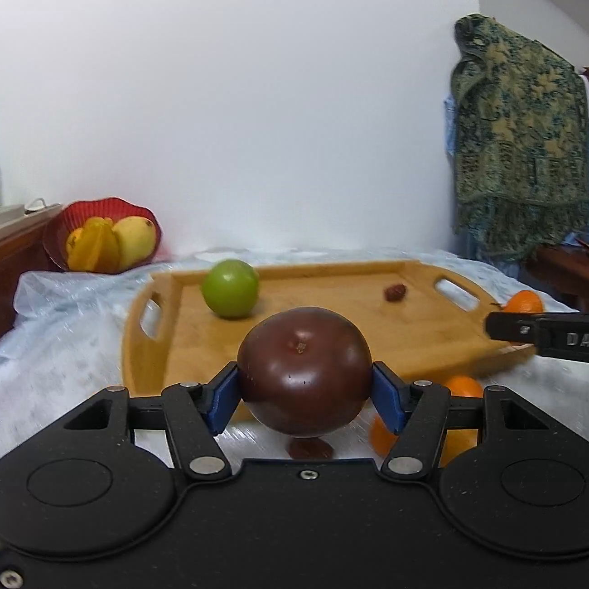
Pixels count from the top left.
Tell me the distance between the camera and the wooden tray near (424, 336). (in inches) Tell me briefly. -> Close to 12.5 inches.
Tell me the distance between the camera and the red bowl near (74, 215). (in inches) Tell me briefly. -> Close to 20.6 inches.
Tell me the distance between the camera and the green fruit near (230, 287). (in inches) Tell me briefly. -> Close to 12.6 inches.
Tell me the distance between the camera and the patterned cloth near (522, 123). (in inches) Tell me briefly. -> Close to 27.0 inches.
